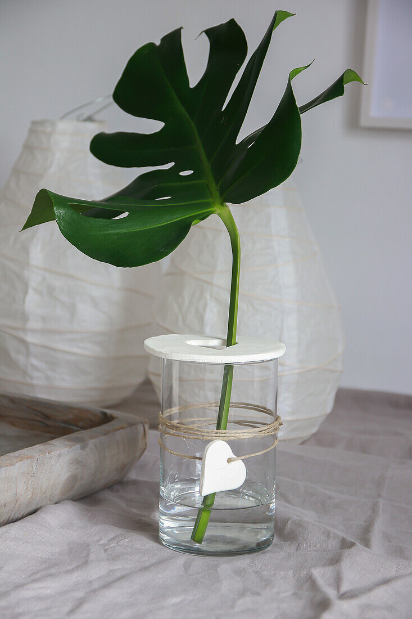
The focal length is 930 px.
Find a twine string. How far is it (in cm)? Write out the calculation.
Pixel: (213, 434)
Endpoints: (158, 427), (278, 427)
Size in the image = 278 - 158 = 120 px
Real size ≈ 11.3 cm
Depth = focal length × real size / size in the image = 930 × 11.3 / 120 = 87.6 cm
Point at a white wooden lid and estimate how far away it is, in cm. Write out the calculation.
Pixel: (211, 352)
Endpoints: (144, 346), (284, 352)
Size in the image = √((284 - 144)² + (352 - 346)²) = 140 px
Real size ≈ 12.8 cm
Depth = focal length × real size / size in the image = 930 × 12.8 / 140 = 85.0 cm
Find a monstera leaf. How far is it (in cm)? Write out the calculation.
Pixel: (188, 159)
Endpoints: (191, 538), (232, 22)
Size in the image = √((232 - 191)² + (538 - 22)²) = 518 px
Real size ≈ 48.8 cm
Depth = focal length × real size / size in the image = 930 × 48.8 / 518 = 87.6 cm
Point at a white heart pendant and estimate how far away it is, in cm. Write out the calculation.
Pixel: (220, 469)
Endpoints: (220, 439), (220, 491)
Size in the image = 491 - 439 = 52 px
Real size ≈ 4.7 cm
Depth = focal length × real size / size in the image = 930 × 4.7 / 52 = 84.1 cm
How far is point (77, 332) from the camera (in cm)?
129.0
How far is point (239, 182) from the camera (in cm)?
85.4
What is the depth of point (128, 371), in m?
1.343
